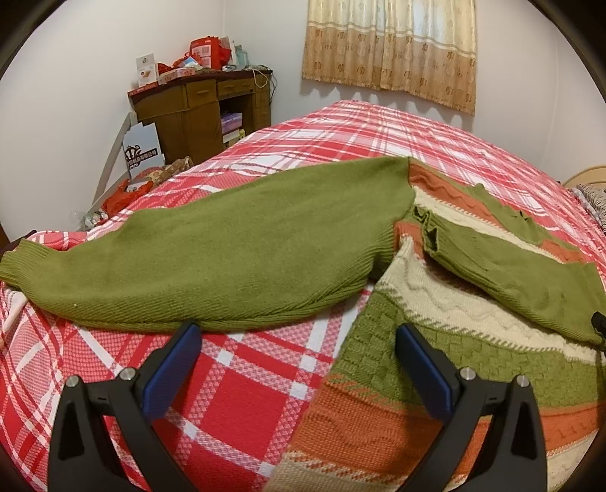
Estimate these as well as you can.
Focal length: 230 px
Please tell me the depth of the sweater at (x=470, y=346) as seen from the camera. Answer in cm. Return JSON.
Answer:
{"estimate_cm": 9.7}
What's the distance between the bedspread at (x=242, y=382) and the sweater at (x=470, y=346)? Answer in cm. Return JSON.
Answer:
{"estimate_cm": 12.2}
depth of the bedspread at (x=242, y=382)
Answer in cm. Return JSON.
Answer:
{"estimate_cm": 9.0}
Q: distance between the spot at pixel (x=423, y=344) and the spot at pixel (x=481, y=264)? Answer in cm. Return JSON.
Answer:
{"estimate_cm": 11.6}
Which one's nearer, the spot at pixel (x=100, y=212) or the spot at pixel (x=481, y=264)? Return JSON.
Answer:
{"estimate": "spot at pixel (x=481, y=264)"}
